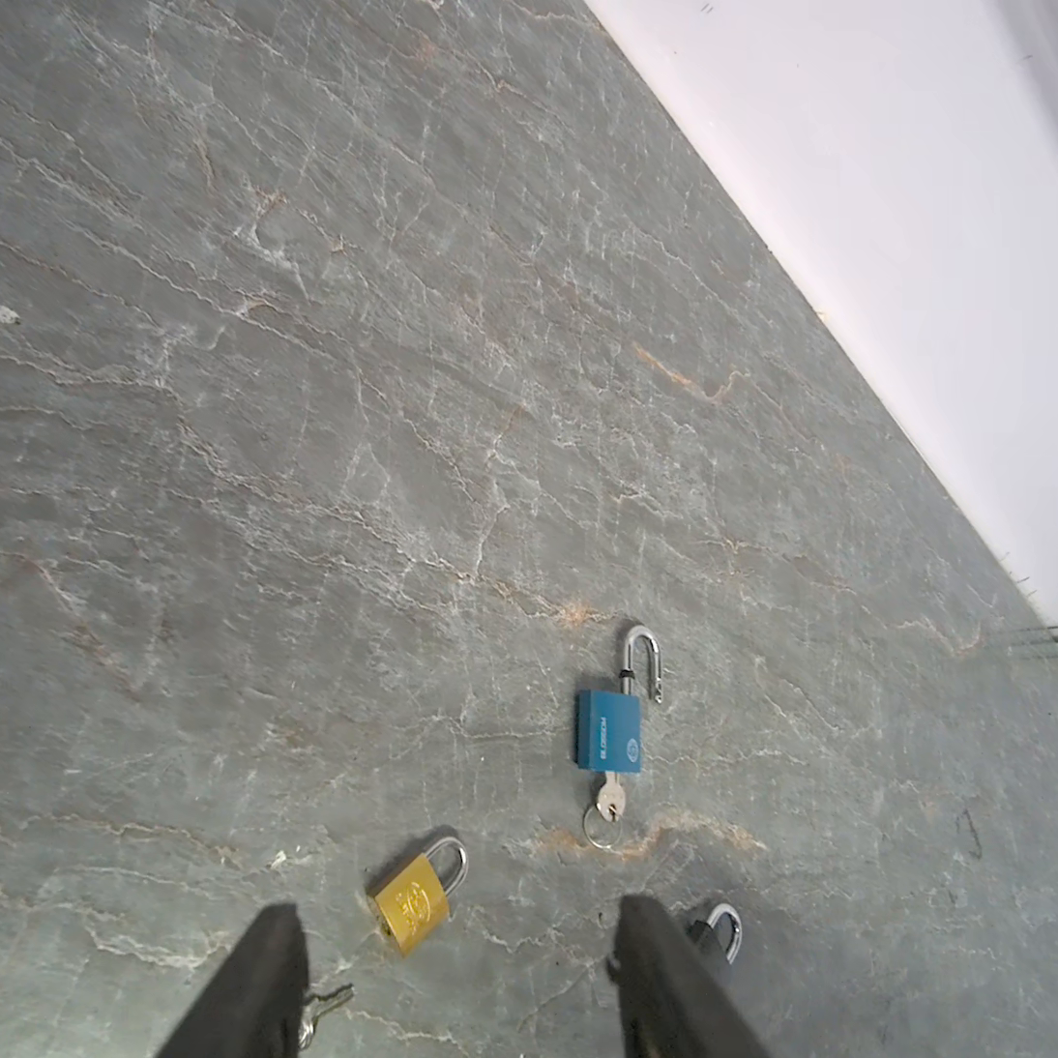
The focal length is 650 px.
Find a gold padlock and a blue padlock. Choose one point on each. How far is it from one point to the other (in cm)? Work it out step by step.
Gold padlock: at (414, 900), depth ~ 24.3 cm
Blue padlock: at (607, 711), depth ~ 31.0 cm
Gap across the image ~ 10.3 cm
Depth gap = 31.0 - 24.3 = 6.7 cm
Straight-line distance = sqrt(gap across the image**2 + depth gap**2) = sqrt(10.3**2 + 6.7**2) = 12.3 cm
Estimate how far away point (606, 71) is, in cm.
42.8
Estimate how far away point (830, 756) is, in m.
0.437
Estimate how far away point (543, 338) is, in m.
0.350
